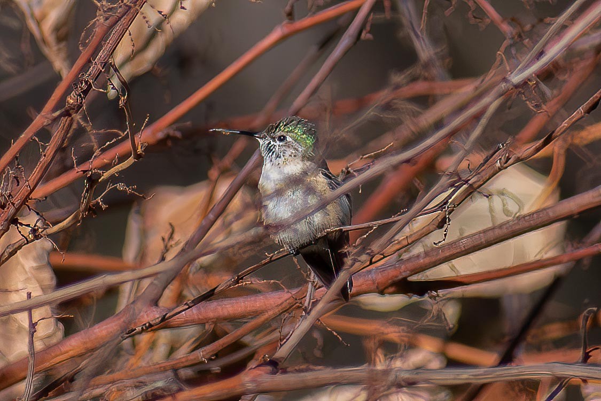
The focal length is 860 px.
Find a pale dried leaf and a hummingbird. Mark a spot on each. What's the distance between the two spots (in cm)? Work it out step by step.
Pale dried leaf: pixel (504, 254), depth: about 35.4 cm
Hummingbird: pixel (299, 194), depth: about 29.0 cm
Gap in the image plane: about 8.7 cm
Depth gap = 35.4 - 29.0 = 6.4 cm
Straight-line distance = sqrt(gap in the image plane^2 + depth gap^2) = sqrt(8.7^2 + 6.4^2) = 10.8 cm
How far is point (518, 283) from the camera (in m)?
0.353
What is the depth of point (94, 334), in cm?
26.3
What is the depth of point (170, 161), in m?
0.374
